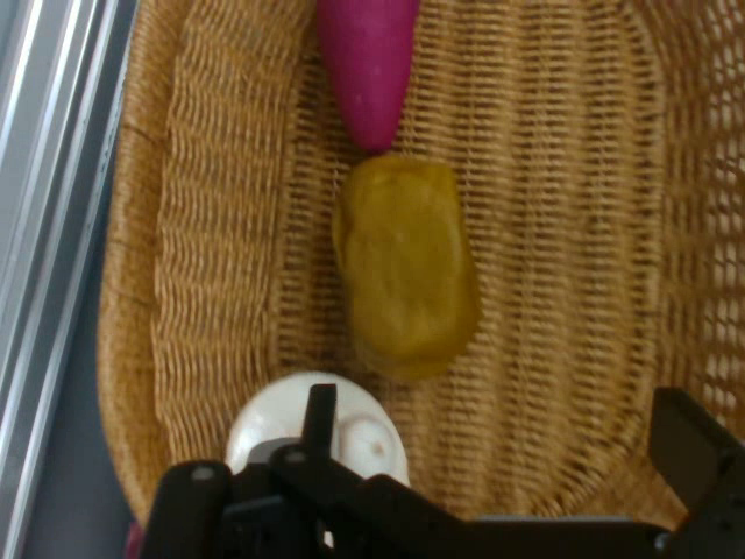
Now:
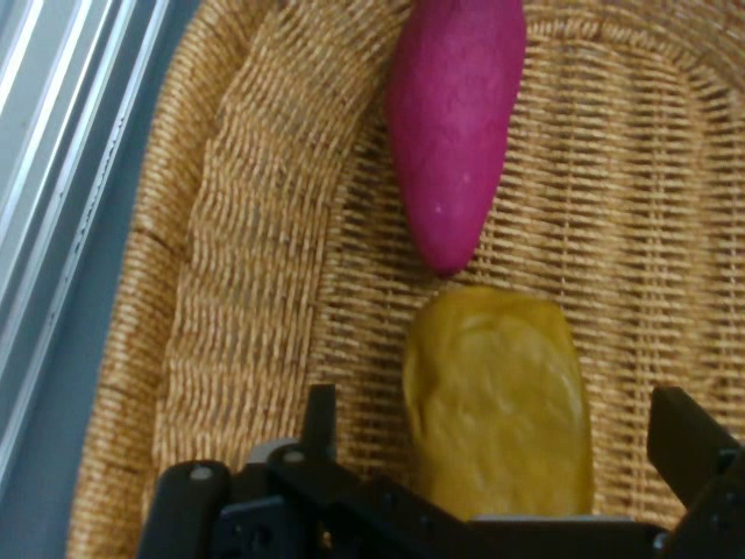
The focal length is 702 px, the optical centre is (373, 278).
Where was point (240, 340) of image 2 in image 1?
[219, 216]
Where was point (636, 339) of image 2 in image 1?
[525, 192]
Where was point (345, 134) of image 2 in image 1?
[293, 45]
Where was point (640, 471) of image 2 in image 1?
[527, 292]
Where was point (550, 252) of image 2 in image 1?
[459, 129]
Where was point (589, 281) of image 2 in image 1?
[489, 149]
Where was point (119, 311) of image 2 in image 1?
[117, 187]
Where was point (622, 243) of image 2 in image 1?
[515, 117]
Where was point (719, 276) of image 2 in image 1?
[592, 136]
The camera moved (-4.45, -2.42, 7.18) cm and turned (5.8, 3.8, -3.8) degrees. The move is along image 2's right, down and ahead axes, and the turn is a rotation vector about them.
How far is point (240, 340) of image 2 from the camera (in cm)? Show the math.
Match in image 1: (219, 216)
Lens distortion: small
Without the rotation = (219, 216) rotated by (-5.8, -3.8, 3.8) degrees = (172, 275)
Parallax in x = 172 - 240 = -68 px
Pixels from centre = 172 - 373 = -201 px
Depth = (focal length * move right - pixels from centre * move ahead) / parallax = (702 * (-4.45) - (-201) * 7.18) / (-68) = (-3123.9 - (-1443.18)) / (-68) = -1680.72 / (-68) = 24.7 cm
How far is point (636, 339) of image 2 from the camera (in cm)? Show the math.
Match in image 1: (525, 192)
Lens distortion: small
Without the rotation = (525, 192) rotated by (-5.8, -3.8, 3.8) degrees = (479, 273)
Parallax in x = 479 - 636 = -157 px
Pixels from centre = 479 - 373 = 106 px
Depth = (focal length * move right - pixels from centre * move ahead) / parallax = (702 * (-4.45) - 106 * 7.18) / (-157) = (-3123.9 - 761.08) / (-157) = -3884.98 / (-157) = 24.7 cm
